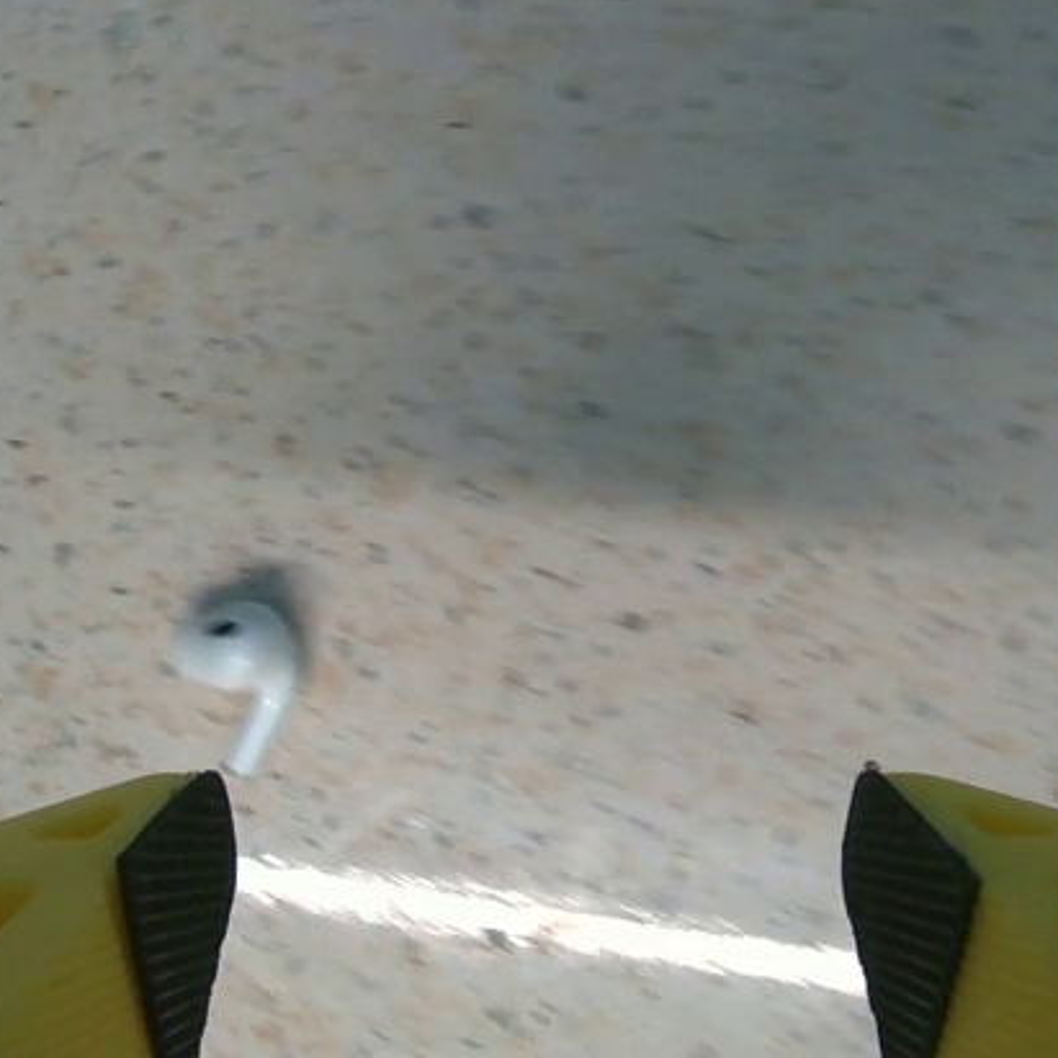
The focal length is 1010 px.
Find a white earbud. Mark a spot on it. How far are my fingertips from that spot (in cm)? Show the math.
Where the fingertips would meet: at (536, 825), depth ≈ 9.3 cm
White earbud: at (240, 657), depth ≈ 16.7 cm
Ahead = object depth − fingertip depth = 16.7 − 9.3 = 7.4 cm
Right of the fingertips ≈ -4.8 cm
Down from the fingertips ≈ 0.0 cm
Distance = √(ahead² + right² + down²) = √(7.4² + (-4.8)² + 0.0²) = 8.8 cm
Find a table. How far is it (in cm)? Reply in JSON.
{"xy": [776, 209], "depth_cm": 16.7}
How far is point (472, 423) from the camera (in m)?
0.174
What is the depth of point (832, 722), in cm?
16.9
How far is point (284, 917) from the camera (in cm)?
18.0
